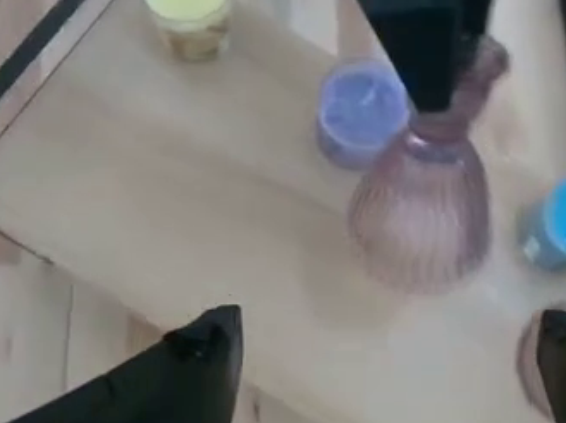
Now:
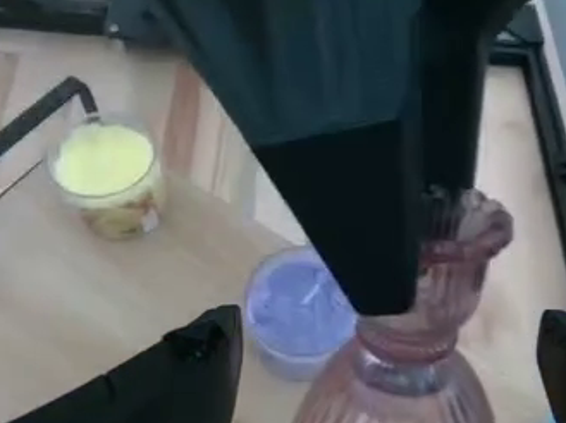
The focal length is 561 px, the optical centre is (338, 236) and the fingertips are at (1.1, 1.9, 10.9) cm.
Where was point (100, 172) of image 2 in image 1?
[184, 0]
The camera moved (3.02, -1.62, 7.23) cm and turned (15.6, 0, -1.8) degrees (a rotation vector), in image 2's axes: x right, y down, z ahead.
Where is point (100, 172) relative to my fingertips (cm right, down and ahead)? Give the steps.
Same point in image 1: (184, 0)
Lens distortion: small
Corrected for the turn = (184, 0) rotated by (-15.6, 0, 1.8) degrees = (200, 161)
Parallax in x = 200 - 100 = 100 px
Pixels from centre = 200 - 338 = -138 px
Depth = (focal length * move right - pixels from centre * move ahead) / parallax = (561 * 3.02 - (-138) * 7.23) / 100 = (1694.22 - (-997.74)) / 100 = 2691.96 / 100 = 26.9 cm
Right of the camera = (x - centre x) * depth / focal length = (100 - 338) * 26.9 / 561 = -11.4 cm
Down from the camera = (y - centre y) * depth / focal length = (172 - 236) * 26.9 / 561 = -3.1 cm
Offset = (right, down, depth) - fingertips = (-11.4, -3.1, 26.9) - (1.1, 1.9, 10.9) = (-12.5, -5.0, 16.0) cm
Between the fingers? no
